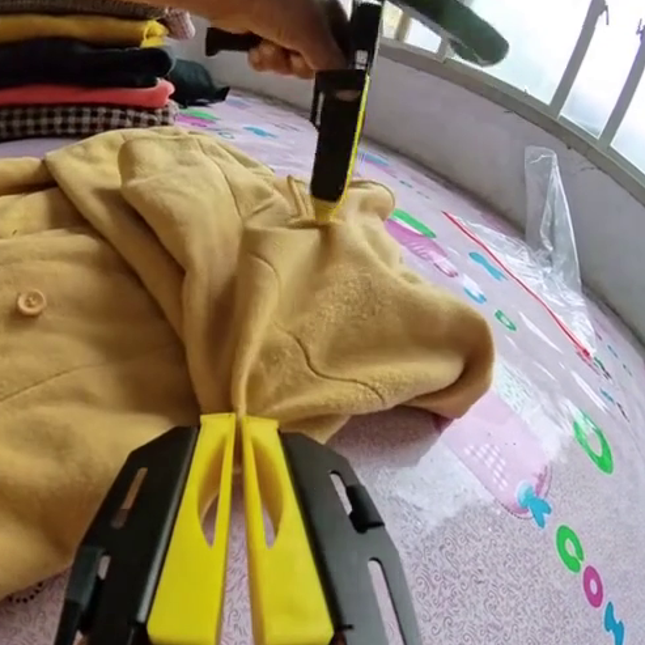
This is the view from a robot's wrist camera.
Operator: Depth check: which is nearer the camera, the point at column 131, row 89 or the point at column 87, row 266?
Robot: the point at column 87, row 266
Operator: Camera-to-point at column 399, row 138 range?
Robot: The point at column 399, row 138 sits about 184.1cm away.
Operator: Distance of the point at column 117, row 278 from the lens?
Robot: 25.6cm from the camera.
